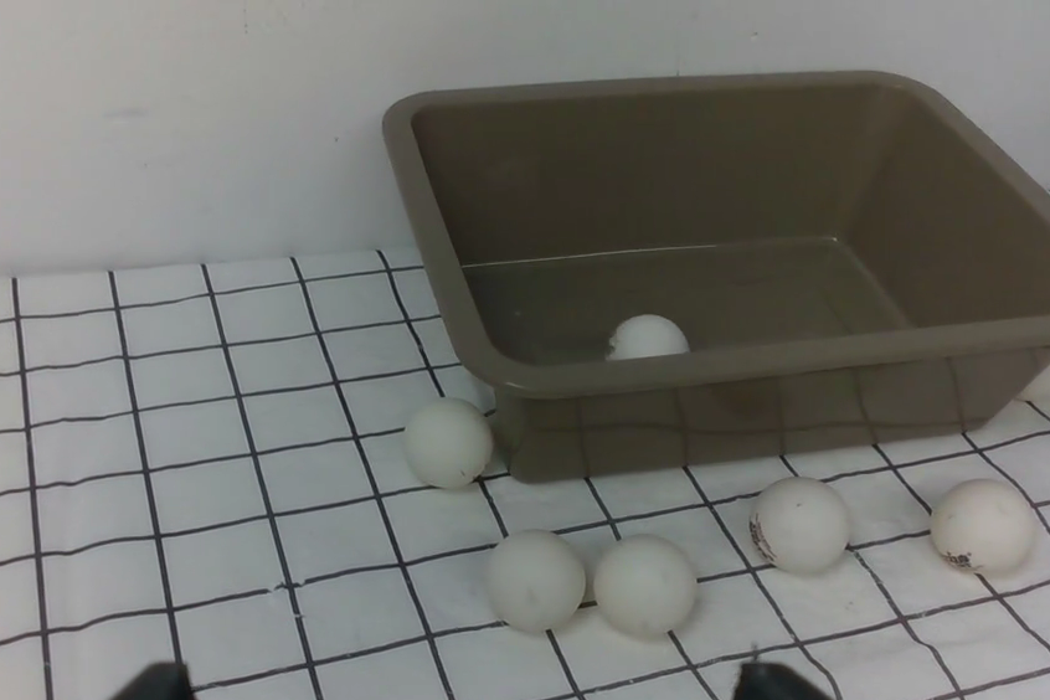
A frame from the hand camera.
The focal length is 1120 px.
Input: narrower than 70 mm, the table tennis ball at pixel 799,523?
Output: yes
